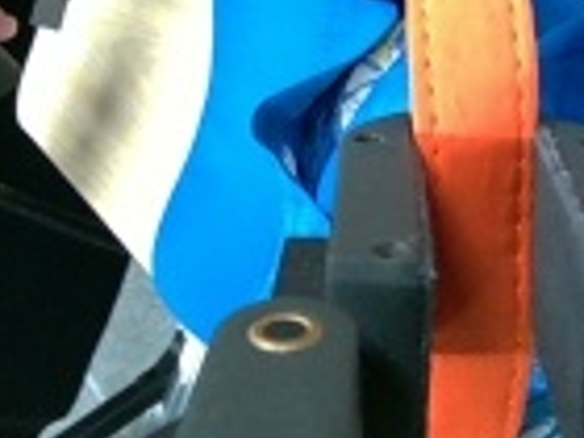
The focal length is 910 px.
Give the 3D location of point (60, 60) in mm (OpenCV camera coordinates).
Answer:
(-112, -79, 454)

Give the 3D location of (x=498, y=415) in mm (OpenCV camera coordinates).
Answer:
(29, 27, 126)

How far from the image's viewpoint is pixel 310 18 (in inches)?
11.03

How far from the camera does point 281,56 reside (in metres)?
0.288

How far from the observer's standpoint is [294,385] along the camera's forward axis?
0.222 feet

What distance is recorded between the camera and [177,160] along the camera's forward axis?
34.8 cm

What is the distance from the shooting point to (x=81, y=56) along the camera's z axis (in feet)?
1.423

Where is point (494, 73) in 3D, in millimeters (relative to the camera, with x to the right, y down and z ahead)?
(25, -18, 110)

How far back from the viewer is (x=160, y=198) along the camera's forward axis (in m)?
0.353

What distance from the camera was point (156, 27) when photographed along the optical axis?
379 millimetres

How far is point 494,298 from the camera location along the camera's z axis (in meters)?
0.117

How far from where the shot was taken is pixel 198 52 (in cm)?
34.7
